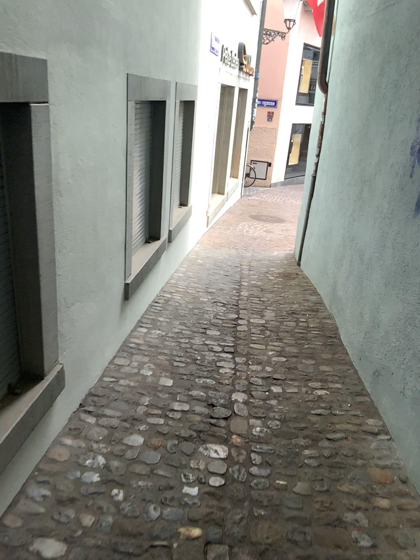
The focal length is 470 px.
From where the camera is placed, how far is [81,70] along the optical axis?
2.07 metres

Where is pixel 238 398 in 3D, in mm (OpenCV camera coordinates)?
(178, 755, 2832)

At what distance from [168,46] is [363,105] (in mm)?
1629

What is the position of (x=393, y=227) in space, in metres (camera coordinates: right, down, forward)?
(1.12, -0.28, 2.83)

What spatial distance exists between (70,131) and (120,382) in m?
1.52

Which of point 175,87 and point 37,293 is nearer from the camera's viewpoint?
point 37,293

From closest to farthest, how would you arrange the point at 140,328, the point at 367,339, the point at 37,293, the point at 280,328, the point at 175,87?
1. the point at 37,293
2. the point at 367,339
3. the point at 140,328
4. the point at 280,328
5. the point at 175,87

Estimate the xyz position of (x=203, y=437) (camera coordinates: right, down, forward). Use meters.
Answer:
(-0.03, 0.86, 2.45)

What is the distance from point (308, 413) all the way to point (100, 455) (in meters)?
1.20

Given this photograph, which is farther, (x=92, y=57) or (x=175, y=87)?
(x=175, y=87)

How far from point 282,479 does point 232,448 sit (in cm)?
30

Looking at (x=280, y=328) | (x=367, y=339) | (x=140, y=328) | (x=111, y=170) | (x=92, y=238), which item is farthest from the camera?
(x=280, y=328)

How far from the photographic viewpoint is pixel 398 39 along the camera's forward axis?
9.96ft

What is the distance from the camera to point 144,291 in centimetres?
389

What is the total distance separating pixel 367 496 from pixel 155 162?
3.00 m

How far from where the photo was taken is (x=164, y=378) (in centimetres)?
295

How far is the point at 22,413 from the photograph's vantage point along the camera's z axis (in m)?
1.88

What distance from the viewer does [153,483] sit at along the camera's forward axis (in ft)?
6.91

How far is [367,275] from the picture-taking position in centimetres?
322

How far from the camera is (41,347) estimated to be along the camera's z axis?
6.64 ft

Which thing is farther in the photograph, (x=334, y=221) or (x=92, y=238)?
(x=334, y=221)

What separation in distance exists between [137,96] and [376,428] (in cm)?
265

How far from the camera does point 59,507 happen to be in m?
1.90
